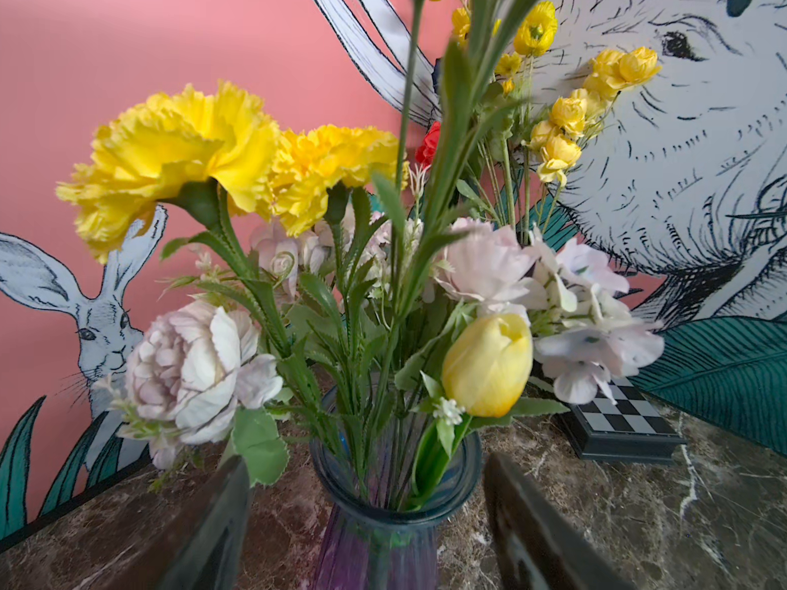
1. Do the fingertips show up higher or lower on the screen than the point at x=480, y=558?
higher
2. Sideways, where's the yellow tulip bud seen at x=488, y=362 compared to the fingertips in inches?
1.9 to the right
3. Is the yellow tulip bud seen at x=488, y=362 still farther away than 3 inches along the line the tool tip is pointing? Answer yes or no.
no
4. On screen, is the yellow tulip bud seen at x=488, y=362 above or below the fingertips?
above
